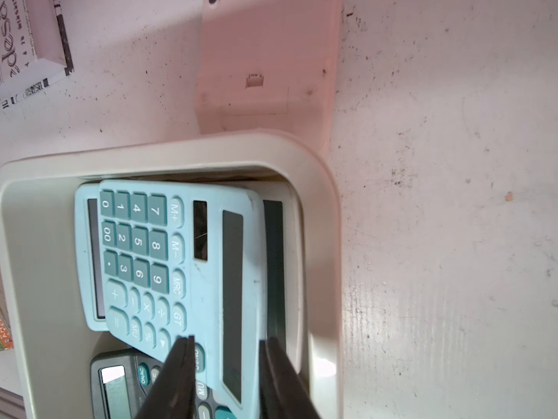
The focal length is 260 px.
The pink calculator at 269,53 and the surface at 56,255: which is further from the camera? pink calculator at 269,53
I'd like the distance from the camera to the surface at 64,89. Report lengths in centimetres. Leave out the unit. 28.7
Please tell me the depth of the surface at 421,243 as seen from the camera. Report lengths in centimetres. Leave out the unit. 23.8
What's farther from the viewpoint: the surface at 85,61 or the surface at 323,356? surface at 85,61
Depth of the surface at 514,182 minus depth of the surface at 159,309, in centimetres? Leave out the unit. 5.4
What's the 3D distance the surface at 323,356 to the surface at 159,309, in centimetres? Leave out the unit. 11.2
